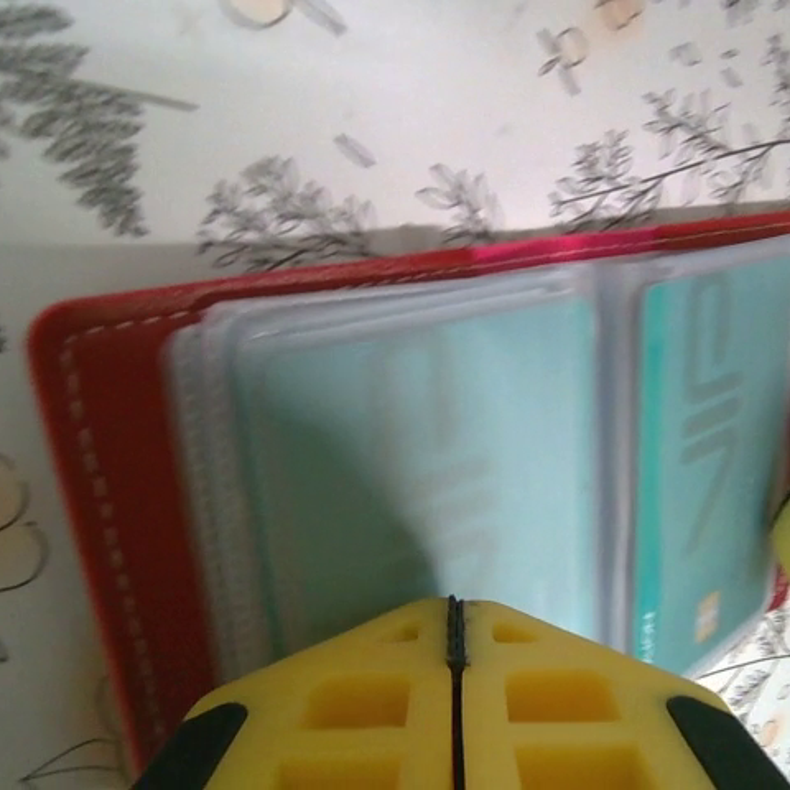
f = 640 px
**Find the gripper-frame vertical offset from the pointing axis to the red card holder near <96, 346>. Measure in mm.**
up by 46 mm

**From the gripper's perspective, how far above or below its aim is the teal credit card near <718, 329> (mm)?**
up by 30 mm

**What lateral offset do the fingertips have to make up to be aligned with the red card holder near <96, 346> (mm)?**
left by 40 mm

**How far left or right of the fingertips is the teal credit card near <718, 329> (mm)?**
right by 51 mm

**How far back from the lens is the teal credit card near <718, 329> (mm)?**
122 mm

